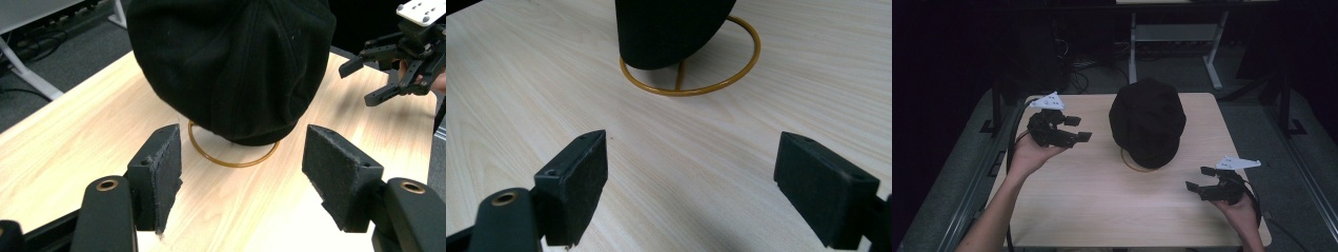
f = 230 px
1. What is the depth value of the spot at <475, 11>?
46 cm
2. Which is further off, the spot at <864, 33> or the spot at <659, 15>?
The spot at <864, 33>
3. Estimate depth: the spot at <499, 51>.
33 cm
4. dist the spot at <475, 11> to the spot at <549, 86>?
37 cm
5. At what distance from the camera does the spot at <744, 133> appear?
18 cm
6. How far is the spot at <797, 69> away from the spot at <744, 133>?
9 cm
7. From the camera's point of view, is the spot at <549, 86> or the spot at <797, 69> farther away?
The spot at <549, 86>
